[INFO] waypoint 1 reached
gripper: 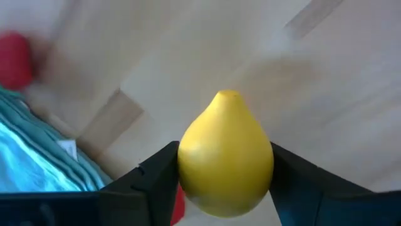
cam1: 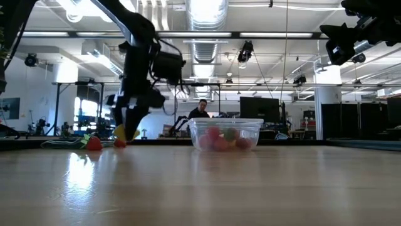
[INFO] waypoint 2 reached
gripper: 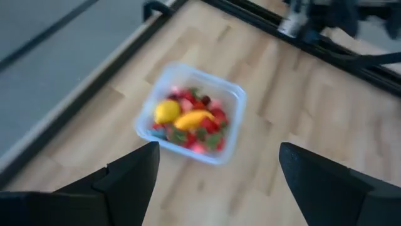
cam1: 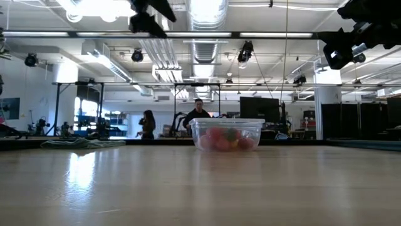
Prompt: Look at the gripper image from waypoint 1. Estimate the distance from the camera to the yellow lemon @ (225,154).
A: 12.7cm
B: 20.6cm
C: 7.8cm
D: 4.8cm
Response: C

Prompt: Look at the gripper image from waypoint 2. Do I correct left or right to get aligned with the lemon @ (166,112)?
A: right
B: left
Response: B

